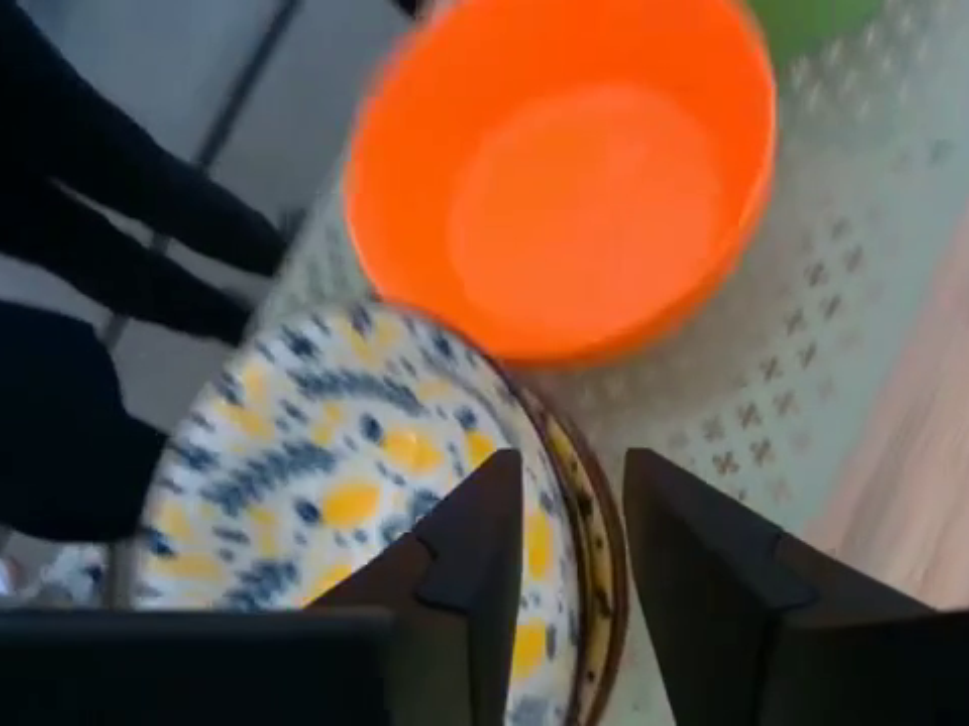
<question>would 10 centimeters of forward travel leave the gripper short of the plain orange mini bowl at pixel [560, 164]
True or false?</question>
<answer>true</answer>
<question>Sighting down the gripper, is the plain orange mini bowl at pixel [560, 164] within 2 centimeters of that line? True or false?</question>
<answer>false</answer>
